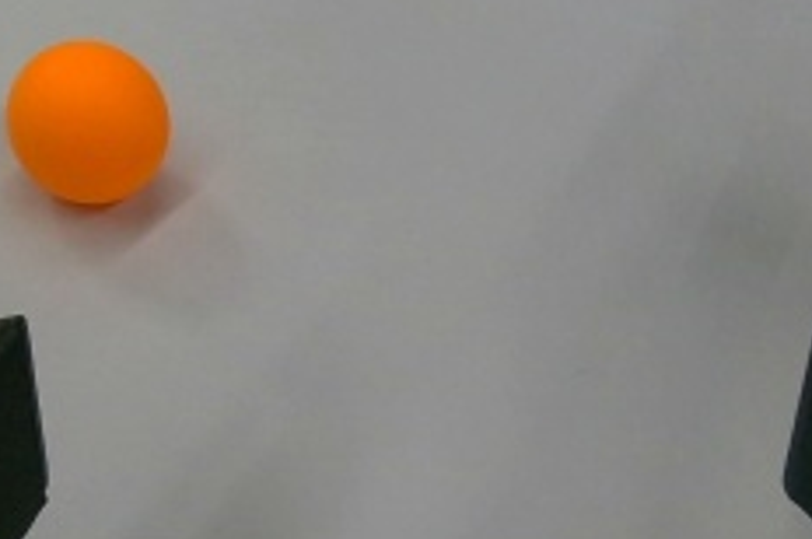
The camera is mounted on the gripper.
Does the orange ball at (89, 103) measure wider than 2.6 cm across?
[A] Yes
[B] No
A

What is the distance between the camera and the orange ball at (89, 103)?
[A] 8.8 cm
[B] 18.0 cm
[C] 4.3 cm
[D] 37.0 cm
B

